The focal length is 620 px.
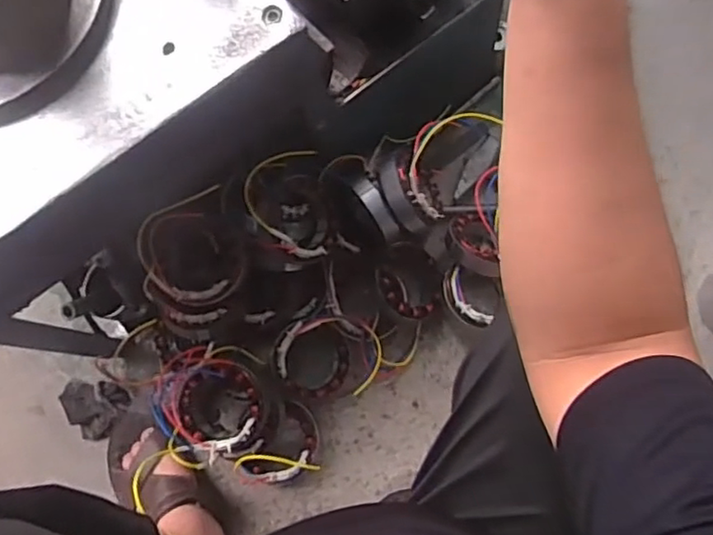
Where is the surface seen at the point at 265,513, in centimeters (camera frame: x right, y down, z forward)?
(-12.8, 35.0, 91.8)

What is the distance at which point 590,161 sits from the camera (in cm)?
33.0

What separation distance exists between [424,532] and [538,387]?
0.124 meters

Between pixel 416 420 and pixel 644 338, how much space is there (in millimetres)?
609

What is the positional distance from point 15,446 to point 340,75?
0.729 meters

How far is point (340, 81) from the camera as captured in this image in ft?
2.496

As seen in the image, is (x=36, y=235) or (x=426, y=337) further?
(x=426, y=337)

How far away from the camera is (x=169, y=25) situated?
59.8cm

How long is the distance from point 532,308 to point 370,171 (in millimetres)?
497

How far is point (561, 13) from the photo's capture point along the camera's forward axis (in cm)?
30.2

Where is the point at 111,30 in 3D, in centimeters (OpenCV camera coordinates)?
(-23.4, -22.9, 60.1)

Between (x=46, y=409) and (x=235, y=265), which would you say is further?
(x=46, y=409)

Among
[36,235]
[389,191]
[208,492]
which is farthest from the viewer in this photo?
[208,492]

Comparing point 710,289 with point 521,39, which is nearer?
point 521,39

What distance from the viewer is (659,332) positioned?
0.353m

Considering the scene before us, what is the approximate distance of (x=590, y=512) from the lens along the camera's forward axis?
0.327 m

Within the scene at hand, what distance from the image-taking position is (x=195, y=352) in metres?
0.866

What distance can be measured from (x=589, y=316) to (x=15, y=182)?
501mm

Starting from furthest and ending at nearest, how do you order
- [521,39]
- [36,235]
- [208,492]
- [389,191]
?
1. [208,492]
2. [389,191]
3. [36,235]
4. [521,39]

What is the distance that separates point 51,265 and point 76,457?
393 mm

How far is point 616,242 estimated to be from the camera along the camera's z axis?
33.6 centimetres

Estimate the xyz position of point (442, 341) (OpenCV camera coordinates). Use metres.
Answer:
(0.132, 0.112, 0.940)

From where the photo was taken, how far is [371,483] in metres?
0.906
